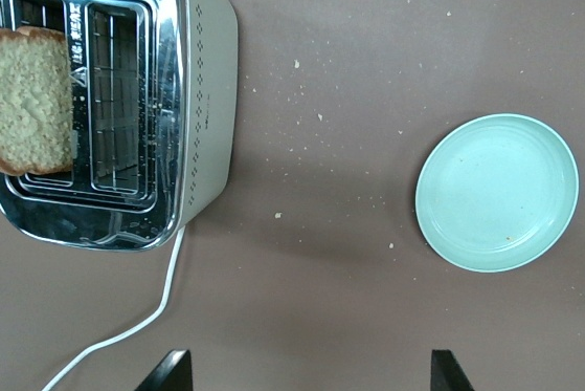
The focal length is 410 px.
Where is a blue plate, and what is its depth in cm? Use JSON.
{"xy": [498, 185], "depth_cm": 50.4}
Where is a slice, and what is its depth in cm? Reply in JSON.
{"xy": [36, 89], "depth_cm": 29.3}
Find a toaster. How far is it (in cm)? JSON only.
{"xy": [150, 31], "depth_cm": 28.9}
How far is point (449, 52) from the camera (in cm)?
46.6
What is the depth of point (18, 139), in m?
0.286
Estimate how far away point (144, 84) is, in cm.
29.8
